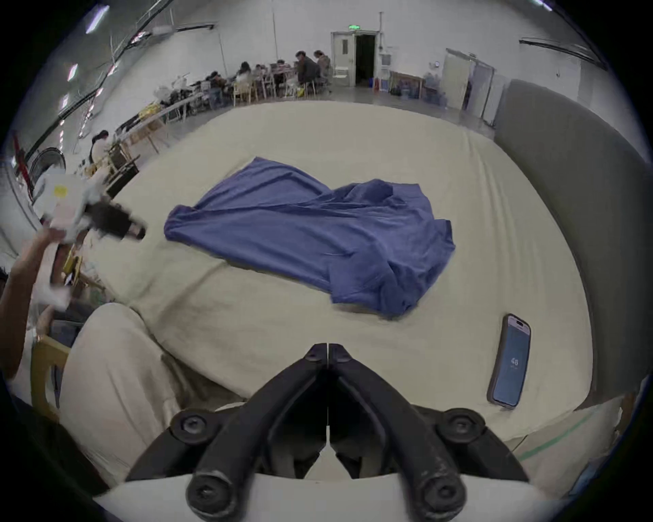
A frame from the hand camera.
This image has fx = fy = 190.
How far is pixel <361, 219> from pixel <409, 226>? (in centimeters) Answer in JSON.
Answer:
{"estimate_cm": 9.1}
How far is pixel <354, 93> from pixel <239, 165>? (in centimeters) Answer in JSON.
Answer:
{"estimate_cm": 538.3}
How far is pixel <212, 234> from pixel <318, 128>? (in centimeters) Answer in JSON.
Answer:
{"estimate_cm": 58.6}
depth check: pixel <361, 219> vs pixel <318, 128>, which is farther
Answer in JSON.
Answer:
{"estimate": "pixel <318, 128>"}
